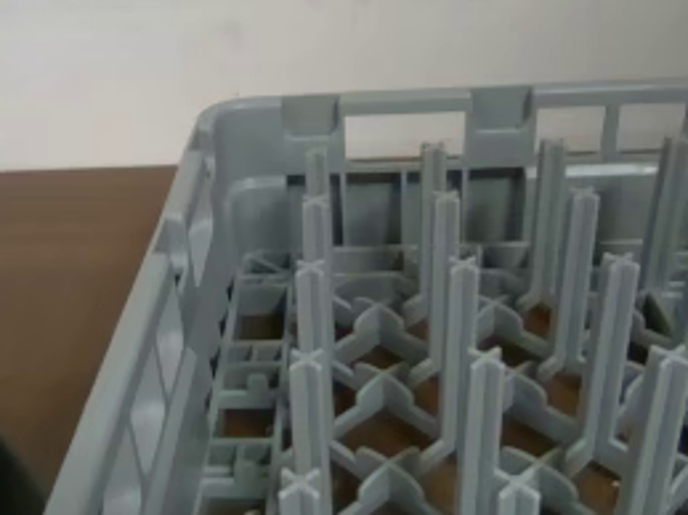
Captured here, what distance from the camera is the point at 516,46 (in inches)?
23.25

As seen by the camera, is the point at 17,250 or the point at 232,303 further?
the point at 17,250

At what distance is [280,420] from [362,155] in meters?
0.170

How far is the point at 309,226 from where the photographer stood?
0.427 meters

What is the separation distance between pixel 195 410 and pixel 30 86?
1.198 ft

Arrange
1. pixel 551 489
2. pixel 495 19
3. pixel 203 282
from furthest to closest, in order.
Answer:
1. pixel 495 19
2. pixel 203 282
3. pixel 551 489

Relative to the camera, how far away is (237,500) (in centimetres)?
32.7

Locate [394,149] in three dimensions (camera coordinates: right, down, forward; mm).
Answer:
(26, -58, 473)

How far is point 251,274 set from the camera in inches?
18.19

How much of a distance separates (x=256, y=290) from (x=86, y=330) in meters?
0.093

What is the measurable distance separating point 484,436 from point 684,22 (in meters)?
0.412

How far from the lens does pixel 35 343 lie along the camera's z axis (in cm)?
43.8

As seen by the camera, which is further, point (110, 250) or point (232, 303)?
point (110, 250)

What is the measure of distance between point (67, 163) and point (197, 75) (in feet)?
0.409

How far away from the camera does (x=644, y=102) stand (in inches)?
18.12

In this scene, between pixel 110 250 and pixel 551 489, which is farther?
pixel 110 250

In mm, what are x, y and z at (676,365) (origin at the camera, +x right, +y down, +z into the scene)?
(98, 32, 270)

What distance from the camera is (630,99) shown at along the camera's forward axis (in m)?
0.459

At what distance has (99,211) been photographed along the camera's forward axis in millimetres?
571

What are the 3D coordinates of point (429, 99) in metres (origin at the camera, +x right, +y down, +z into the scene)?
(0.042, -0.081, 0.449)

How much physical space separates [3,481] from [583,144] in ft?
1.105

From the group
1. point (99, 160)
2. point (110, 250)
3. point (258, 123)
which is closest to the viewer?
point (258, 123)

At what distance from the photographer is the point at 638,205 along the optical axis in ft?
1.485
